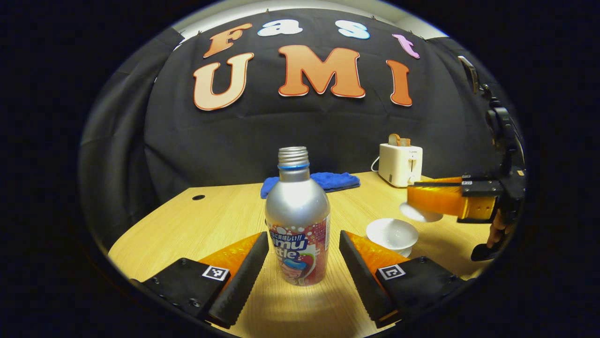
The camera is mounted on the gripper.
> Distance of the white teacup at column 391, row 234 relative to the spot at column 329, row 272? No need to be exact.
My estimate is 0.11 m.
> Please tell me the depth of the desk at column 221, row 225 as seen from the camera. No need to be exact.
Estimated at 0.30 m.
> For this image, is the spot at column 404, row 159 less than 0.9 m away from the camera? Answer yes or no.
yes
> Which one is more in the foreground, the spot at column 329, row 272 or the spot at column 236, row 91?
The spot at column 329, row 272 is nearer.
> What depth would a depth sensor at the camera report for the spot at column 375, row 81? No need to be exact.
Roughly 0.49 m from the viewpoint.
